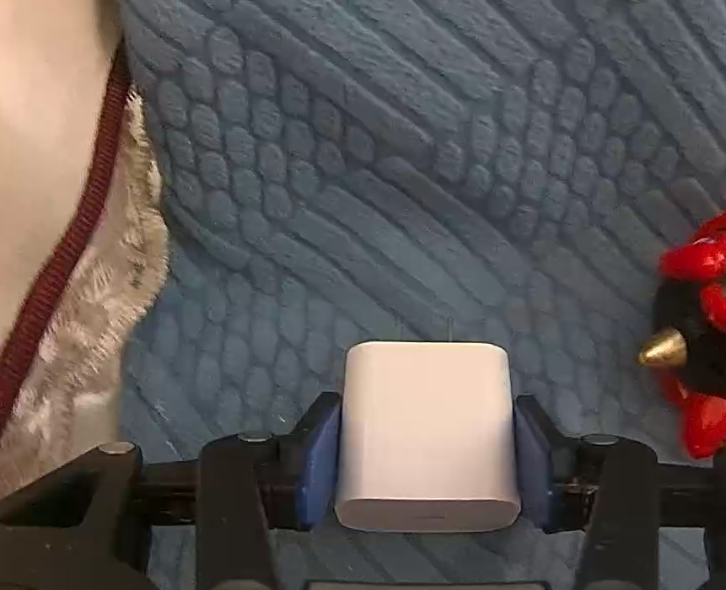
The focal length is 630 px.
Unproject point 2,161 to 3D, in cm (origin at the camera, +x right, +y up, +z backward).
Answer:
(-7.1, 2.5, -10.8)

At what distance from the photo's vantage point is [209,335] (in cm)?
17.6

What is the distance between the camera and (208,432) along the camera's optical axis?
0.162 m

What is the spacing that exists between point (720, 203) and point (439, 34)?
0.098 m

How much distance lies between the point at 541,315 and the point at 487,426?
0.063 metres

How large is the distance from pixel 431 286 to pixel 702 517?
0.365 ft

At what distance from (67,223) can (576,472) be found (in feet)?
0.379

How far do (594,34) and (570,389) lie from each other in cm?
9.7

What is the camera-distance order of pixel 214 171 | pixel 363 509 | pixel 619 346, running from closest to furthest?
1. pixel 363 509
2. pixel 214 171
3. pixel 619 346

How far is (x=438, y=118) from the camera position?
5.92 inches

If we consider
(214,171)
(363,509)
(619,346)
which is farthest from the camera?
(619,346)

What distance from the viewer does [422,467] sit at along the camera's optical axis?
12.4cm

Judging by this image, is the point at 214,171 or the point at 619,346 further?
the point at 619,346

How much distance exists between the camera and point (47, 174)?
0.122 metres

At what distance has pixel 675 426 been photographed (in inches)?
6.39

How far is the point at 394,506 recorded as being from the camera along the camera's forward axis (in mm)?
124

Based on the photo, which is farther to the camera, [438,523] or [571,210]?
[571,210]

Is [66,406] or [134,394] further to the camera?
[134,394]

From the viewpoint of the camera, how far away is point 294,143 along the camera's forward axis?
0.153 meters

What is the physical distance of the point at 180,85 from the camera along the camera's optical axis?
13.7cm

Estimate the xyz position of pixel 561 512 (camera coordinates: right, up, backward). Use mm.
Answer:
(33, -37, -100)

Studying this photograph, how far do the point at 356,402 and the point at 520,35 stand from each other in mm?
89

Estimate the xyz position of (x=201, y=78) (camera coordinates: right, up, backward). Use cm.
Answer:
(-3.8, 4.8, -13.6)
